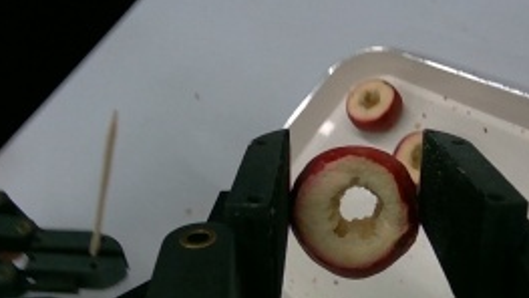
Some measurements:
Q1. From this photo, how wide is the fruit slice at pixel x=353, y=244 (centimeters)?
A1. ~2.3 centimetres.

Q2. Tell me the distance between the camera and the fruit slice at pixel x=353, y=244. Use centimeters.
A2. ~8.2 centimetres.

